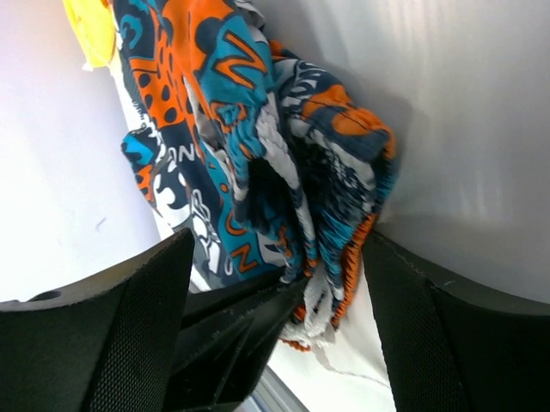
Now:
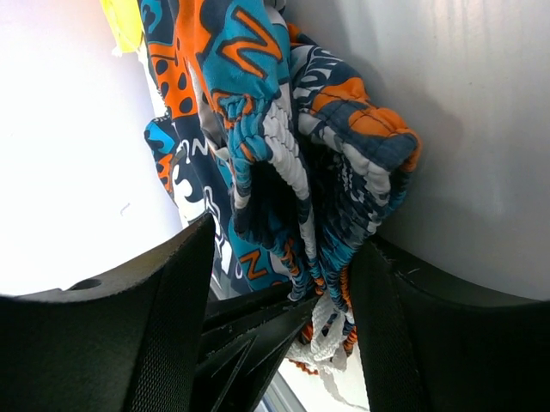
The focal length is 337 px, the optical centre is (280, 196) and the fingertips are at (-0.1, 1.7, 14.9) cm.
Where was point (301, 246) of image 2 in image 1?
[295, 232]
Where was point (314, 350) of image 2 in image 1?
[308, 327]
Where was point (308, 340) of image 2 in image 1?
[301, 319]
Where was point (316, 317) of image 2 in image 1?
[308, 296]
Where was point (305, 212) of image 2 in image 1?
[298, 199]
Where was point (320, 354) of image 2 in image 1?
[313, 329]
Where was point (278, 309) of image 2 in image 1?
[273, 291]
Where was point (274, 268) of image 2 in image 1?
[264, 258]
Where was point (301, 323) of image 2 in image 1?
[293, 304]
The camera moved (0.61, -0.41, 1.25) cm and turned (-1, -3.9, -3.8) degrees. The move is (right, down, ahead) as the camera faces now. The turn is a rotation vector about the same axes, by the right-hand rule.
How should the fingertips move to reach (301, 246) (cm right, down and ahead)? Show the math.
Same point in image 1: (295, 232)
Lens distortion: small, but the point shifts too little to triangulate reliably
Estimated depth ~ 13.1 cm
Right of the camera = (x - centre x) * depth / focal length = (301 - 280) * 13.1 / 337 = 0.8 cm
Down from the camera = (y - centre y) * depth / focal length = (246 - 196) * 13.1 / 337 = 1.9 cm
Offset = (right, down, depth) - fingertips = (0.8, 1.9, 13.1) - (-0.1, 1.7, 14.9) = (0.9, 0.2, -1.8) cm
Between the fingers? maybe
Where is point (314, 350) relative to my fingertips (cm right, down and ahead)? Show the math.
Same point in image 1: (308, 327)
Lens distortion: too large to triangulate
Estimated depth ~ 15.8 cm
Right of the camera ~ 1.7 cm
Down from the camera ~ 7.4 cm
Offset = (right, down, depth) - fingertips = (1.7, 7.4, 15.8) - (-0.1, 1.7, 14.9) = (1.8, 5.7, 0.9) cm
Between the fingers? no
